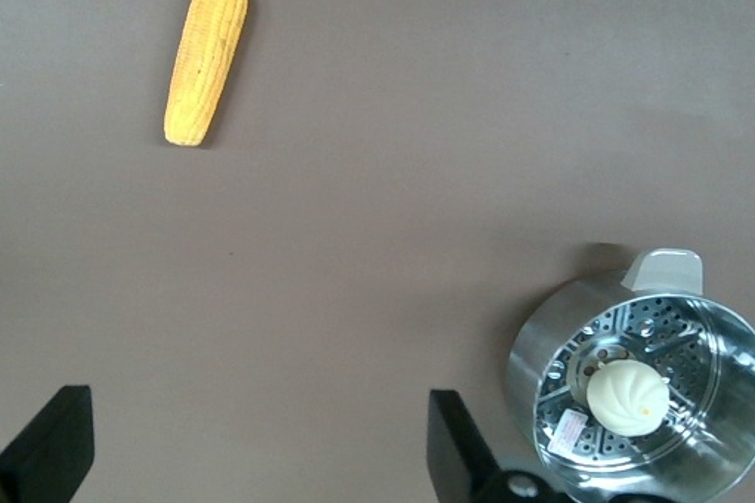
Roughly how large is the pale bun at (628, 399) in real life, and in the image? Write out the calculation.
True size ≈ 7.7 cm
Opposite edges: (628, 360), (628, 437)
Apparent size = 437 - 360 = 77 px
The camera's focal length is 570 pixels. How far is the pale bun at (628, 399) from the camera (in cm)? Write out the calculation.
Distance = focal length × true size / apparent size = 570 × 7.7 / 77 = 57.0 cm
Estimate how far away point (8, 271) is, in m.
0.597
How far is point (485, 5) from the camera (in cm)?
55.8
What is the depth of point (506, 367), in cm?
62.3
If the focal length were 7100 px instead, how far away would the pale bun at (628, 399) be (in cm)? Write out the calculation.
Distance = focal length × true size / apparent size = 7100 × 7.7 / 77 = 710.0 cm
